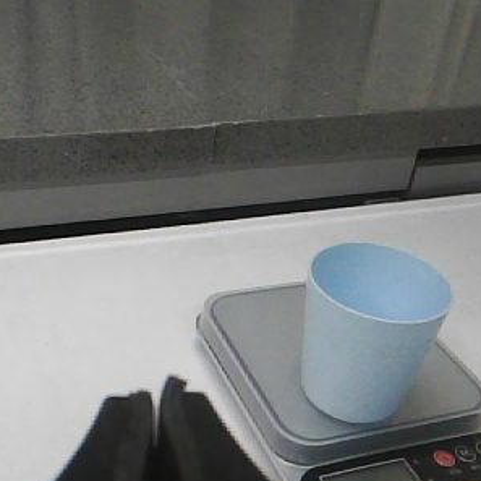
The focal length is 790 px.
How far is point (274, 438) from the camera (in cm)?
45.3
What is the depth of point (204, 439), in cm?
10.5
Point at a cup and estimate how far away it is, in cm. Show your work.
Pixel: (370, 366)
Edge pixels: (322, 410), (396, 250)
Apparent span = sqrt((396 - 322)^2 + (410 - 250)^2) = 176 px
Real span: about 10.1 cm
Depth = focal length * real span / apparent span = 790 * 10.1 / 176 = 45.3 cm
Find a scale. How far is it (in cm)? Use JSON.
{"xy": [431, 476], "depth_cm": 44.6}
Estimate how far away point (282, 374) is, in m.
0.485
